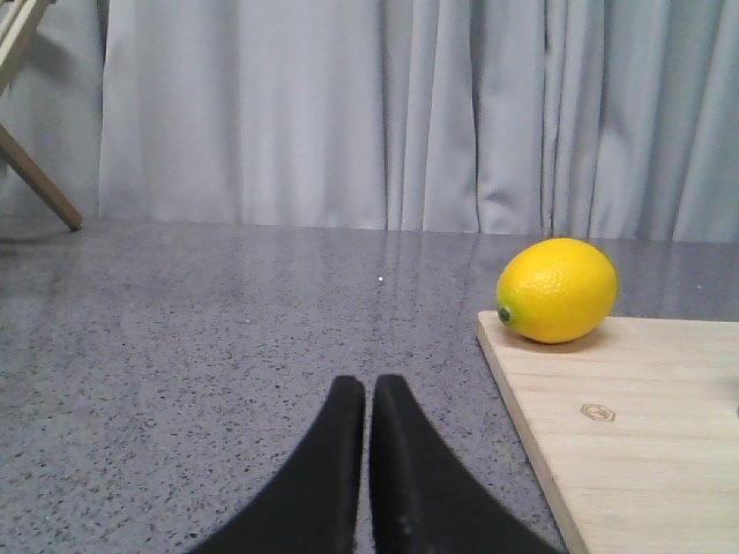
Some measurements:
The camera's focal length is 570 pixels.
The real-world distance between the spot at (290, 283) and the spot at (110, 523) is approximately 31.1 cm.
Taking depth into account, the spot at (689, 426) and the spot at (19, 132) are 76.3 cm apart.
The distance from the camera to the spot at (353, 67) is 69.3 cm.
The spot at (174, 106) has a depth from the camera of 70.1 cm.
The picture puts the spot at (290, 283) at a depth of 54.0 cm.
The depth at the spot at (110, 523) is 24.3 cm.
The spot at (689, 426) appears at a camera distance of 29.7 cm.
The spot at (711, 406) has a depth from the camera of 31.8 cm.
